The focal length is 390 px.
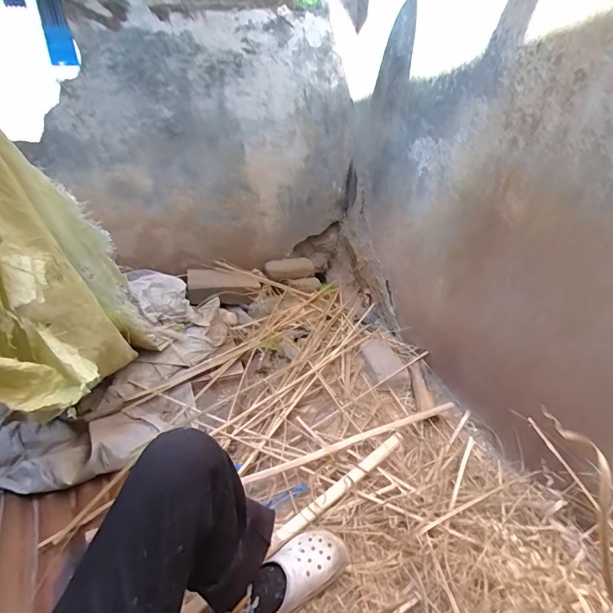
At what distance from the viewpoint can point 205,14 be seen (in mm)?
1115

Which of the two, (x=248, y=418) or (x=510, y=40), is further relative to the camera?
(x=248, y=418)

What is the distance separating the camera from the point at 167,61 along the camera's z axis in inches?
47.10

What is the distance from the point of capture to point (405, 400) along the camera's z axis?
1200mm

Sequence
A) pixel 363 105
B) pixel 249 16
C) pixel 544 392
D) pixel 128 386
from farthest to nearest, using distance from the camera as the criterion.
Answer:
1. pixel 363 105
2. pixel 249 16
3. pixel 128 386
4. pixel 544 392

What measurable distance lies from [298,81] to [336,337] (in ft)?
2.999

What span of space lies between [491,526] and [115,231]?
1.396 metres

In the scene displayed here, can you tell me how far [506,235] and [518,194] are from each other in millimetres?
97

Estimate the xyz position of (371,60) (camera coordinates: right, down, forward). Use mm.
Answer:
(222, -846, 1347)

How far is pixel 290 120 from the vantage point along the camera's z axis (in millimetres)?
1405

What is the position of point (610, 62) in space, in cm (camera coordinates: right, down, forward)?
(49.8, -39.9, 64.1)

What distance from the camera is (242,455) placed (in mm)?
1004

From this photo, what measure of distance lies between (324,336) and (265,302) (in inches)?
11.27

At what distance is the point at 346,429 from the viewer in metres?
1.107

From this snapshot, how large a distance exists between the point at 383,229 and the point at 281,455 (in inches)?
33.96

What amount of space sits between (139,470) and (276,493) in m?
0.541

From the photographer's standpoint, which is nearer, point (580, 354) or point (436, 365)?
point (580, 354)

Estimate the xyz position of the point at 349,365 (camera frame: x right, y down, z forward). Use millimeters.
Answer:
(146, 198, 1312)

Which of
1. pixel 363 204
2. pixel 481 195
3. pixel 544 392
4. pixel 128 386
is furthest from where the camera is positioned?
pixel 363 204

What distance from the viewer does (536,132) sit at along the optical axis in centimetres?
79.8

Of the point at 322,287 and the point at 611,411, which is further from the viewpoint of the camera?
the point at 322,287

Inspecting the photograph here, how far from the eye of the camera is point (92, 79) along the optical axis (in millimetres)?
1087

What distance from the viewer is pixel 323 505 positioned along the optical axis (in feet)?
2.747
